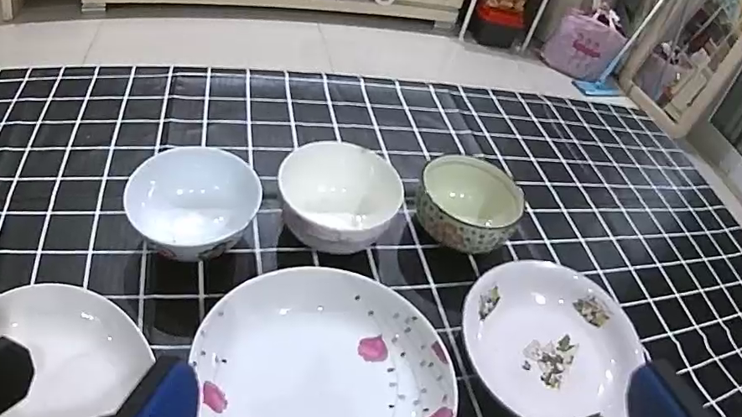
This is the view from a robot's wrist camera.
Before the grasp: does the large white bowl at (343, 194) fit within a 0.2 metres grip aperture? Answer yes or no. yes
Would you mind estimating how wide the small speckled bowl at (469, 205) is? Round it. 0.10 metres
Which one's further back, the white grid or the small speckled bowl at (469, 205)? the white grid
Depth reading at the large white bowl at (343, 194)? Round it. 0.47 metres
